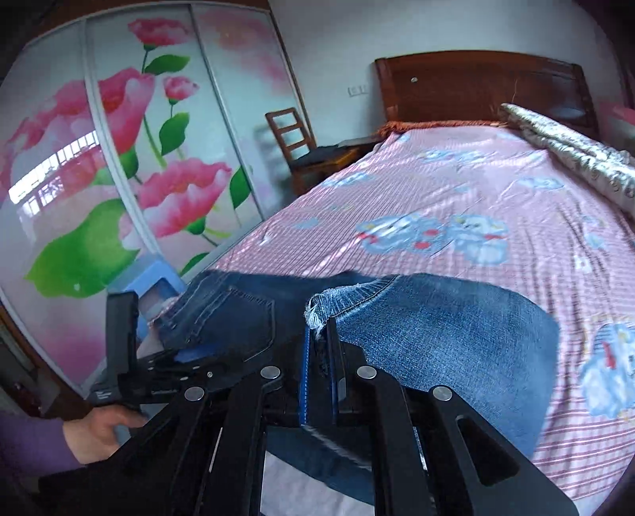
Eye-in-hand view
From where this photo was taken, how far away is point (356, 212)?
0.53 m
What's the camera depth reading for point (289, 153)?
1.48 m
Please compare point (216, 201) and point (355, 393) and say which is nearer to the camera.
point (355, 393)
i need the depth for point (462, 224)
0.38 m
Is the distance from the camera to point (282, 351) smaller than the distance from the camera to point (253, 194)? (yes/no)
yes
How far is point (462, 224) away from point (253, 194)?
1.52 m
